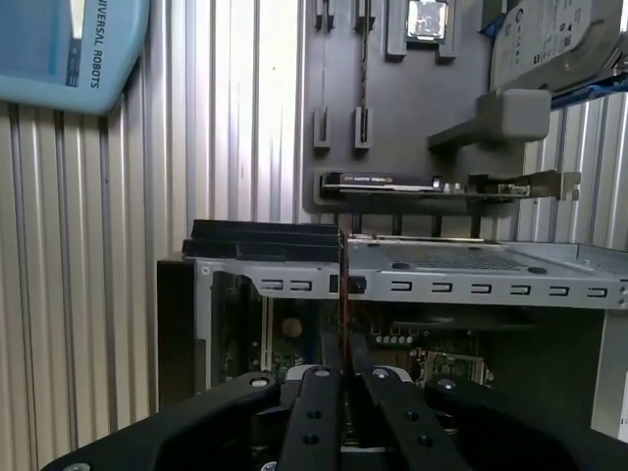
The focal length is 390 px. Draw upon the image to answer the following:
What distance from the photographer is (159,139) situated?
357mm

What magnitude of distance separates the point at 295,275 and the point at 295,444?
0.129 metres

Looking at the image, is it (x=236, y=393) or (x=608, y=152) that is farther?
(x=608, y=152)

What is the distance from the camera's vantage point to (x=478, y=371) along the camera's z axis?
361 millimetres

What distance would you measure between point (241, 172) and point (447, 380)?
0.967ft

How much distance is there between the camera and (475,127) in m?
0.264

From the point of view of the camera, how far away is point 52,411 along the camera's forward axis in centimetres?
38.5

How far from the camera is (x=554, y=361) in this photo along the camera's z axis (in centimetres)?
27.4

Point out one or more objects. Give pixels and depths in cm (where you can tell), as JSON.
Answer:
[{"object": "expansion card", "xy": [392, 181], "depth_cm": 29.3}, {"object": "ram", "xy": [343, 295]}]

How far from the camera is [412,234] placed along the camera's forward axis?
37.8 cm

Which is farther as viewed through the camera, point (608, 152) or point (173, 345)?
point (608, 152)

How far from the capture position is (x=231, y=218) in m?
0.368

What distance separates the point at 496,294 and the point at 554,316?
101 mm

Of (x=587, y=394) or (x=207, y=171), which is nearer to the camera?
(x=587, y=394)

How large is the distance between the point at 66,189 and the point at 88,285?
92mm

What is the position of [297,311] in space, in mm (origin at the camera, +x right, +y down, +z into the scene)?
(-16, 67, 367)

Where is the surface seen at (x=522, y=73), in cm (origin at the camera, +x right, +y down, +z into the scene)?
(16.5, -13.2, 30.4)

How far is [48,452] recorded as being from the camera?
391 millimetres
